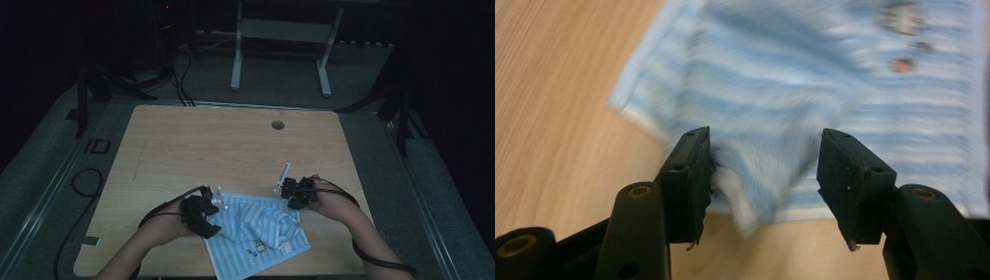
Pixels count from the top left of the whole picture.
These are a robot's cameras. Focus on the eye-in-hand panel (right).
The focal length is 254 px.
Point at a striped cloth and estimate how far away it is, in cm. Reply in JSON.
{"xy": [769, 88], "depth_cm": 17.4}
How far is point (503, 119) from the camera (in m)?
0.18
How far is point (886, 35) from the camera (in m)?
0.17
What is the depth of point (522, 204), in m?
0.17
